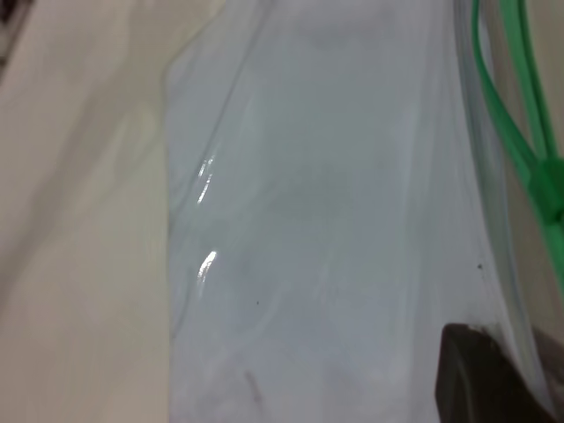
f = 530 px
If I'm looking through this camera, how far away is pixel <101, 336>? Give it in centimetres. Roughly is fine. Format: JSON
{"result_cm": 35}

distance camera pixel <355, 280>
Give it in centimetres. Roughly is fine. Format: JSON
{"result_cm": 21}

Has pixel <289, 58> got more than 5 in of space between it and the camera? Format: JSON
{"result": true}

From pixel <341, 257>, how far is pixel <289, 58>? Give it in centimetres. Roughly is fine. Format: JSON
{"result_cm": 12}

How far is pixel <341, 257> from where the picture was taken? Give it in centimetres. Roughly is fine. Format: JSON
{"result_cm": 22}

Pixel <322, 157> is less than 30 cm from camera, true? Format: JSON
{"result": true}

